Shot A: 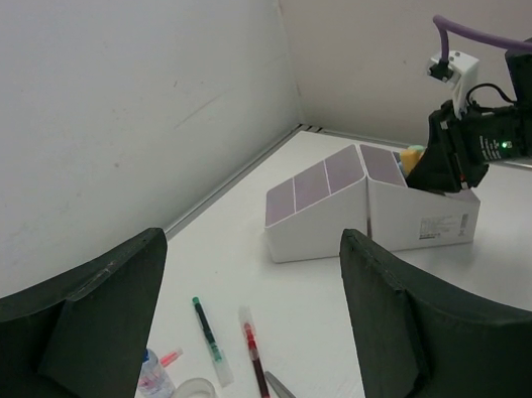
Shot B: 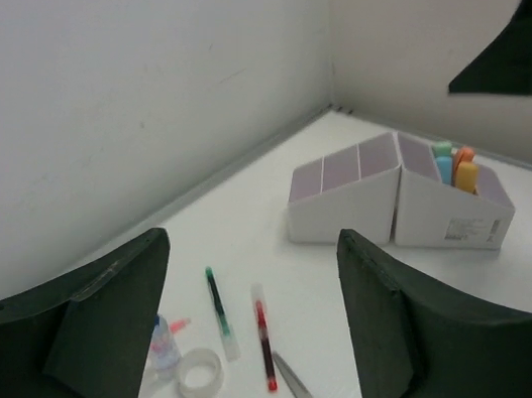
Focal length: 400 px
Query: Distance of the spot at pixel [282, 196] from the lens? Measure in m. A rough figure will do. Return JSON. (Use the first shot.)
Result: {"value_m": 0.60}
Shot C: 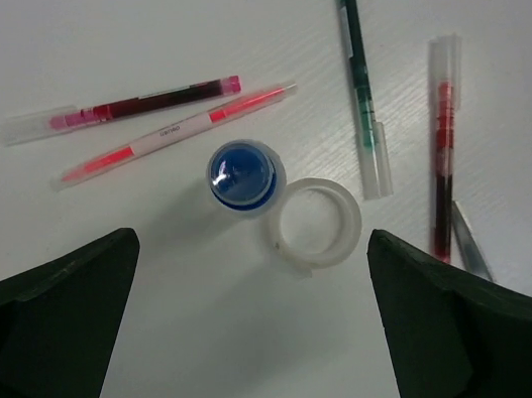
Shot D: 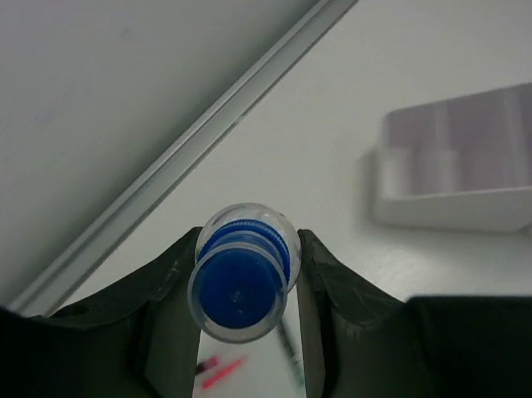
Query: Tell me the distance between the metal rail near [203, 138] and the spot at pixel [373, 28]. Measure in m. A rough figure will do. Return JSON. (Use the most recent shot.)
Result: {"value_m": 0.26}
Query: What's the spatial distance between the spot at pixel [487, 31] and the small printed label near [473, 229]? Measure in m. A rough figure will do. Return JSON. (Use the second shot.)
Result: {"value_m": 0.39}
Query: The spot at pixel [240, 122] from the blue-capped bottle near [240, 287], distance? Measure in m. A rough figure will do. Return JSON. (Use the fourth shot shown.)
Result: {"value_m": 0.40}
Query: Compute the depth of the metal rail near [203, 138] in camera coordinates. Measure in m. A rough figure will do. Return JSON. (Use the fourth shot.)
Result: {"value_m": 0.48}
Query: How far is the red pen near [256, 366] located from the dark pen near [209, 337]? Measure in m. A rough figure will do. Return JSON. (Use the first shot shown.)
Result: {"value_m": 0.07}
